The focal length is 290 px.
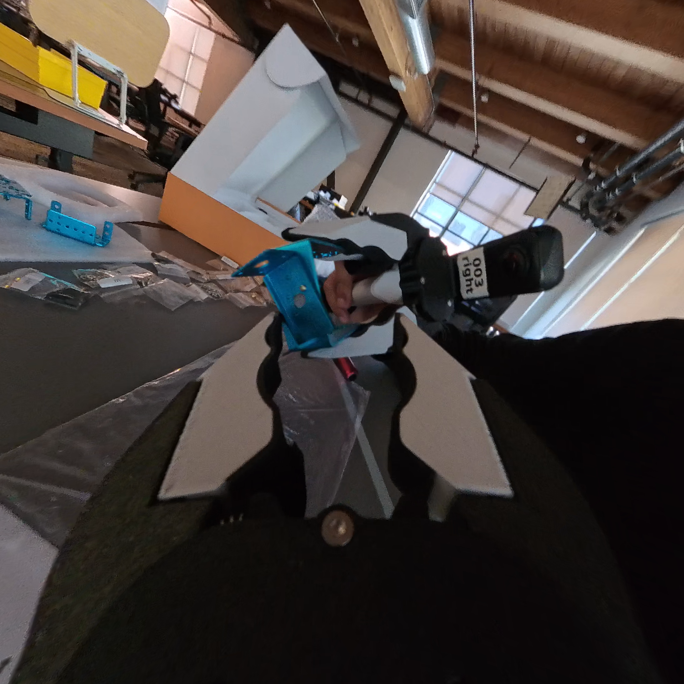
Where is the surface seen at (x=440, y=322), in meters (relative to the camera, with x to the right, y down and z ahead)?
(0.085, -0.017, 0.250)

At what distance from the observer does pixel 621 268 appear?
147.17 inches

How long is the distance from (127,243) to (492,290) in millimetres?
452

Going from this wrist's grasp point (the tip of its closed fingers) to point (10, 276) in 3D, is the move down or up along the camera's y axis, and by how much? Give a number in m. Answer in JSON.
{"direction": "up", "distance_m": 0.042}

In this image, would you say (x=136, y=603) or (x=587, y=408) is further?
(x=587, y=408)

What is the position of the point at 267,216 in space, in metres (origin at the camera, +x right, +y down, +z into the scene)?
(-0.189, -0.315, 0.722)

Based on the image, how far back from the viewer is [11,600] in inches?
4.60

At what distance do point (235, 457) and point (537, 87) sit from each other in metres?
5.183

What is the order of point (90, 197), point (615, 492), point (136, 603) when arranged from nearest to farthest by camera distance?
point (136, 603) < point (615, 492) < point (90, 197)

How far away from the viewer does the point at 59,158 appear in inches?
43.80

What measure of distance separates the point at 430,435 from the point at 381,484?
8.84 inches

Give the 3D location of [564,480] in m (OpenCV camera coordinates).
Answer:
(0.049, 0.031, 0.063)

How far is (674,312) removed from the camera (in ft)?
8.324

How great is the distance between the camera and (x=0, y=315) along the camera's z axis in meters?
0.218

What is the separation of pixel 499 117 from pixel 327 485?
230.17 inches

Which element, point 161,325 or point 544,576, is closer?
point 544,576

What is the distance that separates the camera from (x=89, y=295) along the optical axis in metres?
0.277

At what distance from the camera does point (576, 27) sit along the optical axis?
98.59 inches

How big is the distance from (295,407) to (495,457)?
0.811ft

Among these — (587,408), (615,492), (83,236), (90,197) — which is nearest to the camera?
(615,492)

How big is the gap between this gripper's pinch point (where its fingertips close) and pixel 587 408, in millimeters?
302

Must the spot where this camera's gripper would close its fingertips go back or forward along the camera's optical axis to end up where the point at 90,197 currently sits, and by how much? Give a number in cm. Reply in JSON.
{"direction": "forward", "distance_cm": 29.1}

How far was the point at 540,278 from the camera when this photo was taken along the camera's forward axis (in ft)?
0.631

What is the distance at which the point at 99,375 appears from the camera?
8.55 inches

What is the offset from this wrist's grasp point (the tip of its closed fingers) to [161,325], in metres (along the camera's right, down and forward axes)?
(-0.187, -0.002, 0.145)

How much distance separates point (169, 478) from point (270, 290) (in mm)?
101

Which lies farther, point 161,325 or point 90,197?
point 90,197
